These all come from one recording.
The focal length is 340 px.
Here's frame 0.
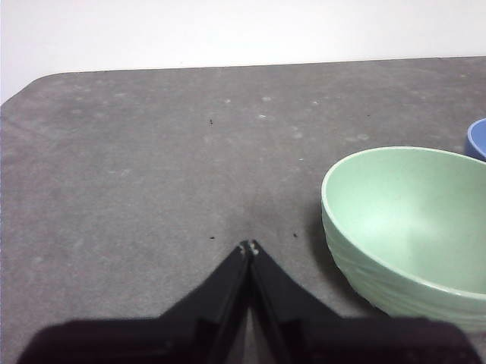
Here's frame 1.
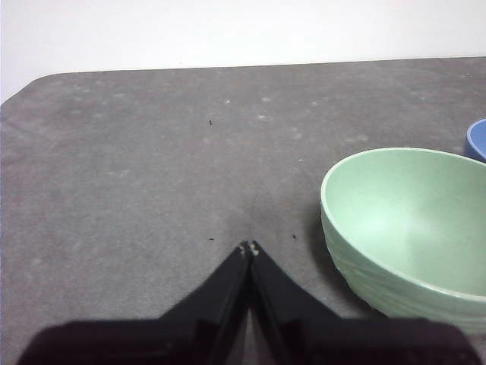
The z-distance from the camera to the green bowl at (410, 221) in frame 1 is 29.5cm.
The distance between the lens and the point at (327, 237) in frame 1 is 22.9cm.
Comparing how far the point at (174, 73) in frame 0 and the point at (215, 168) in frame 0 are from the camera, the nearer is the point at (215, 168) in frame 0.
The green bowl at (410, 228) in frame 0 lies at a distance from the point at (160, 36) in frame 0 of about 62.5cm.
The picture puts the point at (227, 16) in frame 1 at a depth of 70.3cm.
